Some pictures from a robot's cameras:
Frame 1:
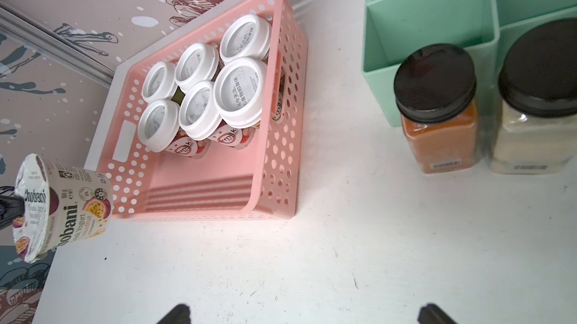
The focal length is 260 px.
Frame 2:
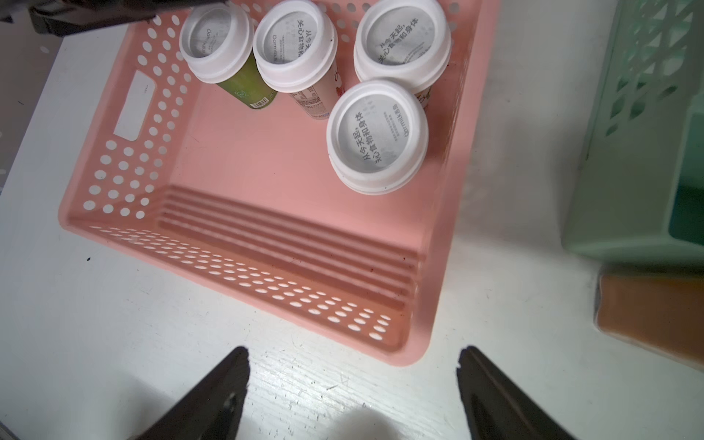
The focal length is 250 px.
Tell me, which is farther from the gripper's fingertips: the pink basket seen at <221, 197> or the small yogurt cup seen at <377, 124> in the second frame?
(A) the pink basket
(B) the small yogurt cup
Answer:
(A) the pink basket
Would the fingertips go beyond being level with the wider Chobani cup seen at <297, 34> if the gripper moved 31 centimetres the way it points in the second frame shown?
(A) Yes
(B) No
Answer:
(A) Yes
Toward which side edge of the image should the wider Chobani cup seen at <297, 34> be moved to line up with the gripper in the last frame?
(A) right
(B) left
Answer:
(A) right
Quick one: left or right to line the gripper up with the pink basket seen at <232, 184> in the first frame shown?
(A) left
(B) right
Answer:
(A) left
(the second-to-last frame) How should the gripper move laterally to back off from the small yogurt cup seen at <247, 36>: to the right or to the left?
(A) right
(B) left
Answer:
(A) right
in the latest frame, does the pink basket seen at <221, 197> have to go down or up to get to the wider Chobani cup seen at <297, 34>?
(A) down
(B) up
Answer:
(B) up
